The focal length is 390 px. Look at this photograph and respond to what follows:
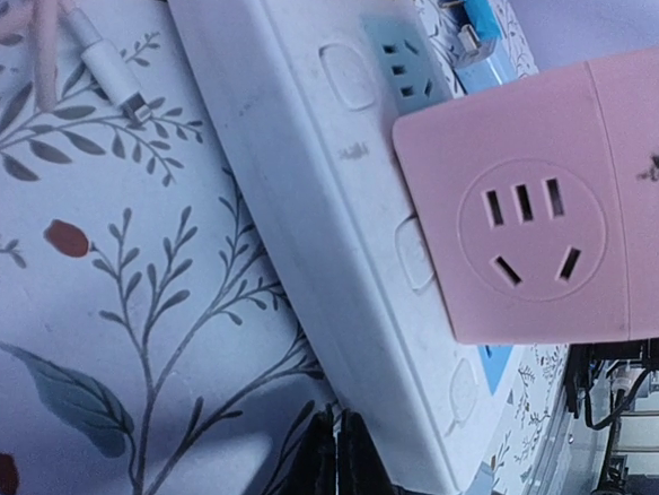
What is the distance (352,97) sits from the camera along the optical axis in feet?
0.248

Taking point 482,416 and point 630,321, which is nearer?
point 630,321

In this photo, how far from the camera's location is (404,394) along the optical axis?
0.265ft

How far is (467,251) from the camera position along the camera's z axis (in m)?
0.079

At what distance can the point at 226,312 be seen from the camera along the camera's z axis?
0.284ft

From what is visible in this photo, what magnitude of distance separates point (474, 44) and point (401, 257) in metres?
0.185

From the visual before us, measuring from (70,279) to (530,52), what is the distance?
1.631 feet

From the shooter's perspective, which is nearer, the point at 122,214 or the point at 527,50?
the point at 122,214

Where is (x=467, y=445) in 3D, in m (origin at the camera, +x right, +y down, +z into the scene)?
(0.038, 0.055, 0.092)

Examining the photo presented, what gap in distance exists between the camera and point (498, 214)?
0.236 ft

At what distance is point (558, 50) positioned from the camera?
0.395 m

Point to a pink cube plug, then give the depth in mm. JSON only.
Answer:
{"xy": [548, 199], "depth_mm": 64}

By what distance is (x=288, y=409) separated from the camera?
0.311 ft

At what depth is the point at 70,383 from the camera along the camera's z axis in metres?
0.060

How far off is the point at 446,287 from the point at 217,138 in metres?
0.066

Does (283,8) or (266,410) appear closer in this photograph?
(283,8)

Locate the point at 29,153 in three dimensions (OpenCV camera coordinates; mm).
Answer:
(-59, -18, 59)

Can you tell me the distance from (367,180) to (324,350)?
43 mm
